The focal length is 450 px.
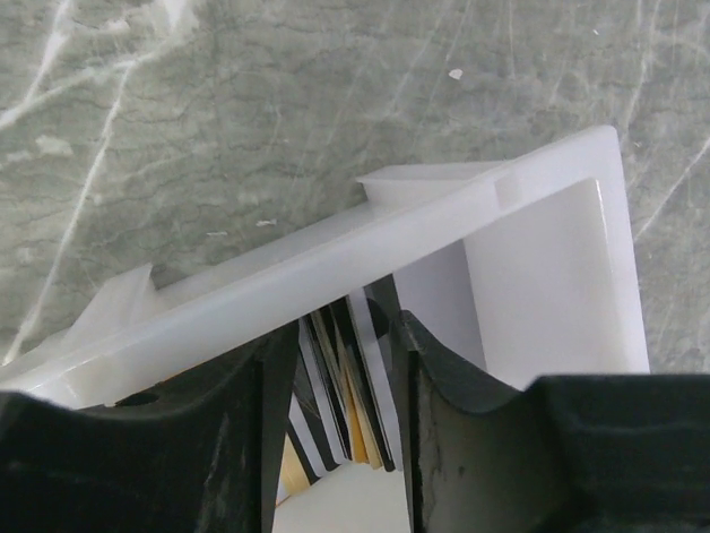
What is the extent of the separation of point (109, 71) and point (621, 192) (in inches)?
5.85

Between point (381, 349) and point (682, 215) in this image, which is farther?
point (682, 215)

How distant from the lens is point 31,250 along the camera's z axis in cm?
13.5

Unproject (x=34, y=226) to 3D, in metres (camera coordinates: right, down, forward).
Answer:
(-0.097, -0.012, 0.134)

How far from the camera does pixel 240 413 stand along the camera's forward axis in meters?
0.082

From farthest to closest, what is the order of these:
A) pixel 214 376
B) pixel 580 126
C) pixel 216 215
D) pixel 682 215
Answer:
pixel 682 215 > pixel 580 126 > pixel 216 215 > pixel 214 376

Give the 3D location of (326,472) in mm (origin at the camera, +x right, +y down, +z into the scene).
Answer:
(-12, 84, 181)

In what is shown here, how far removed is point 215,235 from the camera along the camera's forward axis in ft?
0.502

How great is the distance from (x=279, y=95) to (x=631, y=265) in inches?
4.75

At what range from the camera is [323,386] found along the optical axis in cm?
16.5

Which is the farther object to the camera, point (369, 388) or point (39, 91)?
point (369, 388)

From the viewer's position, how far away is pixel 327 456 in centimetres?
17.8

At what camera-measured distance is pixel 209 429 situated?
2.59 inches

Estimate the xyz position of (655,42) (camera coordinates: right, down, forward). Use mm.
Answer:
(143, -107, 207)

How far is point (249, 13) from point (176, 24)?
0.076 ft

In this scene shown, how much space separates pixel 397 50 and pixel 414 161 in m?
0.041

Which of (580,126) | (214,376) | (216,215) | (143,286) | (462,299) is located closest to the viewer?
(214,376)

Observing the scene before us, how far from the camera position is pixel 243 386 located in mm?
86

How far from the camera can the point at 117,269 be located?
0.473ft

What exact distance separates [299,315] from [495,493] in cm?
5.0

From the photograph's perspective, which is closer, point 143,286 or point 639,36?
point 143,286

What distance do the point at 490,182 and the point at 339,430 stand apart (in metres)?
0.118

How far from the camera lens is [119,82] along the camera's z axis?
134 millimetres
